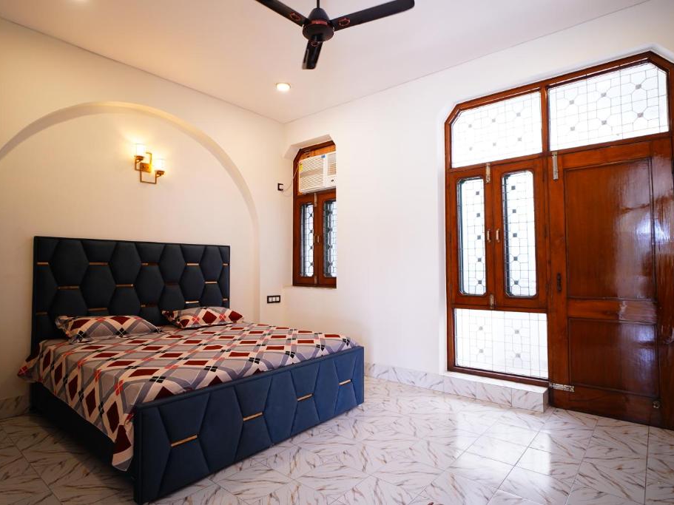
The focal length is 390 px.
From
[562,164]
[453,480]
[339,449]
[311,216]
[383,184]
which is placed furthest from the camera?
[311,216]

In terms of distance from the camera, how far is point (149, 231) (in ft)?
13.3

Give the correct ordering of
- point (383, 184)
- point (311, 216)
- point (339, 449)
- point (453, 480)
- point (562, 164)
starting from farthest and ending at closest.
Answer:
point (311, 216) > point (383, 184) > point (562, 164) > point (339, 449) > point (453, 480)

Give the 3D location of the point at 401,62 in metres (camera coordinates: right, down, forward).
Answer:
(0.62, -1.84, 3.74)

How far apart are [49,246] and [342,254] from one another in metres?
2.87

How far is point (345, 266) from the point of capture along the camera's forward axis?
4.65 meters

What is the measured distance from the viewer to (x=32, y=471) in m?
2.29

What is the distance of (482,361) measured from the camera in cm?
372

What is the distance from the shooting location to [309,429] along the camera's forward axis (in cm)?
290

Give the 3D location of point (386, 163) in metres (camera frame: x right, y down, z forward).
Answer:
(0.55, -0.99, 4.30)

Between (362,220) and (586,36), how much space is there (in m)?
2.59

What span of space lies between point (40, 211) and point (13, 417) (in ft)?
5.54

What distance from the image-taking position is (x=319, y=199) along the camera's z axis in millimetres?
5157

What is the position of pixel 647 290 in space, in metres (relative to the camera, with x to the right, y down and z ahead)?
(2.34, 0.28, 2.91)

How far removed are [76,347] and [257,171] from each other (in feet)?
9.49

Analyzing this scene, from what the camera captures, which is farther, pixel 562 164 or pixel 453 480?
pixel 562 164

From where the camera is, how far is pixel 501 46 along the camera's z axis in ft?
11.4

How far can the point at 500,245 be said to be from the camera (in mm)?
3596

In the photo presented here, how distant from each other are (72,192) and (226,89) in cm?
191

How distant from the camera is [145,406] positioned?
196cm

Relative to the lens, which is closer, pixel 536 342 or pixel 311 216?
pixel 536 342

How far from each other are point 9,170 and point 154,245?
4.26ft

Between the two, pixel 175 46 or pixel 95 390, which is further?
pixel 175 46
